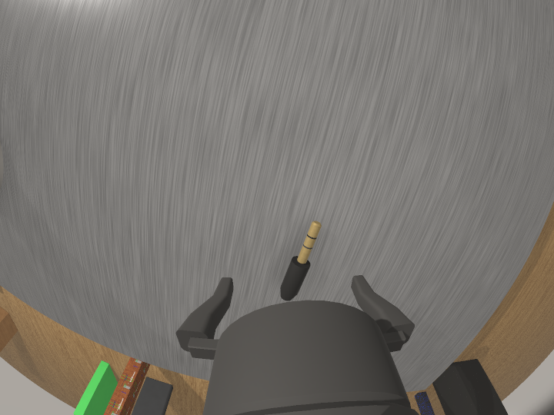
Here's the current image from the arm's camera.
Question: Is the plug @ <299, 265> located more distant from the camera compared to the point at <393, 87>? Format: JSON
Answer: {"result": true}

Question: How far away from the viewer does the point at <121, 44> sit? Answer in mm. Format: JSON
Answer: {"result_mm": 119}

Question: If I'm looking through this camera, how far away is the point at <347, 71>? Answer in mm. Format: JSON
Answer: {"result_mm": 128}

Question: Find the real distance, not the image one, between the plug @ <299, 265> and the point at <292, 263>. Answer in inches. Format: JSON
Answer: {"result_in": 0.2}

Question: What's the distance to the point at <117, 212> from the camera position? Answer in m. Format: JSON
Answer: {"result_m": 0.162}

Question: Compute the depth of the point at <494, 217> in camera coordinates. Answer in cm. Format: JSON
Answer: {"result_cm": 16.0}

